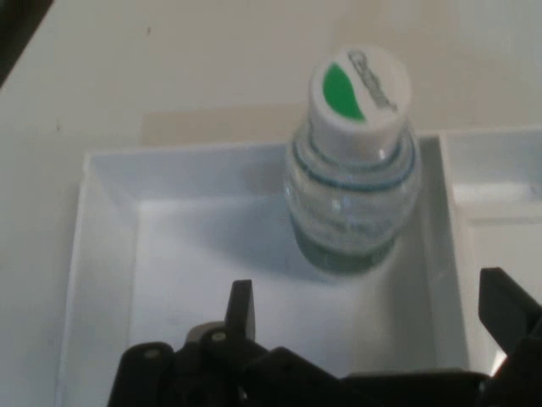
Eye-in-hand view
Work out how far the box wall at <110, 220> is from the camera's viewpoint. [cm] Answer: About 31.2 cm from the camera.
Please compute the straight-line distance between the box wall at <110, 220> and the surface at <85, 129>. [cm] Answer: It comes to 10.7 cm.
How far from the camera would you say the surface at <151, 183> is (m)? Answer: Maybe 0.320 m.
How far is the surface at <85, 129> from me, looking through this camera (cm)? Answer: 38.6 cm.
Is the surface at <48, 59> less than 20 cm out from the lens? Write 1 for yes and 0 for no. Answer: 0
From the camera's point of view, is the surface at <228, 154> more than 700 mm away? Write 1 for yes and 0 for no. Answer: 0
